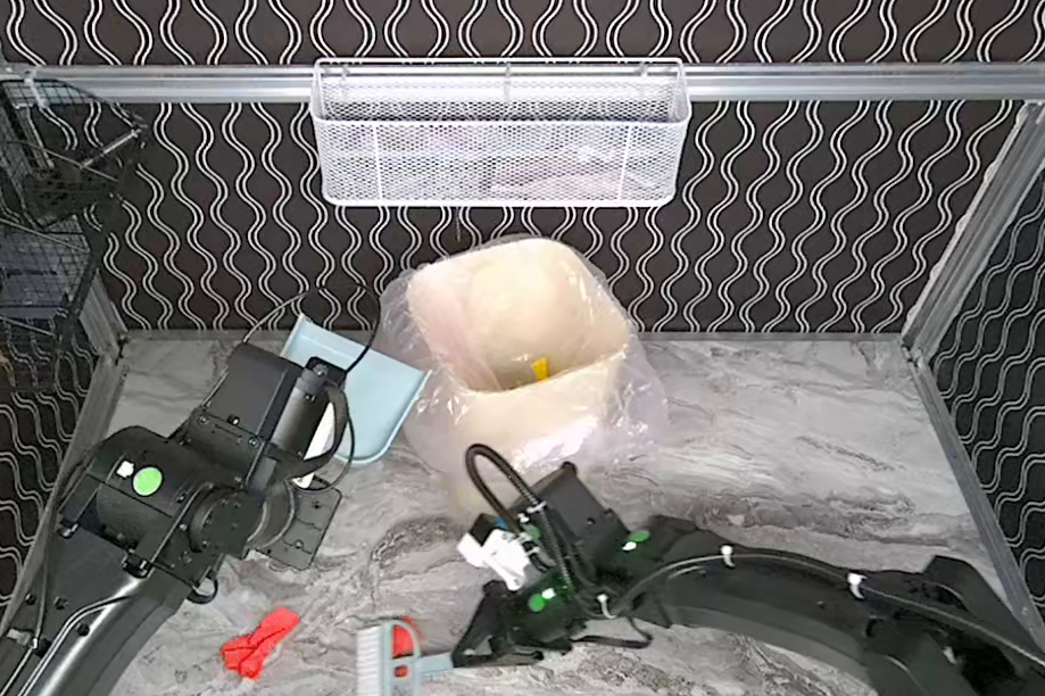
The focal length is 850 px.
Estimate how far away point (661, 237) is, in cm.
114.9
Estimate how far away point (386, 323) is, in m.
0.908
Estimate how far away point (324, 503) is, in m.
0.624
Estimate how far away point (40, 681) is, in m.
0.408
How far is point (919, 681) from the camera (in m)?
0.472
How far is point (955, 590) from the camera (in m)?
0.496
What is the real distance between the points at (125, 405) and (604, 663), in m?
0.717
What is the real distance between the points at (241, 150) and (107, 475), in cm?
70.7
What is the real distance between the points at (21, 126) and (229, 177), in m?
0.236
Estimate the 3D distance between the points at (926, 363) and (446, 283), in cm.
77.8
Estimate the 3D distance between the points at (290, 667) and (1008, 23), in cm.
104.2
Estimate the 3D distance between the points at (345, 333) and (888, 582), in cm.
47.7
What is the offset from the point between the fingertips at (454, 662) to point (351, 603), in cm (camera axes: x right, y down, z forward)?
-12.0, -2.9, 13.9
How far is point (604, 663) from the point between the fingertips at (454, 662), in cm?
18.6
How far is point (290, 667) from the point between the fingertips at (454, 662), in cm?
20.1
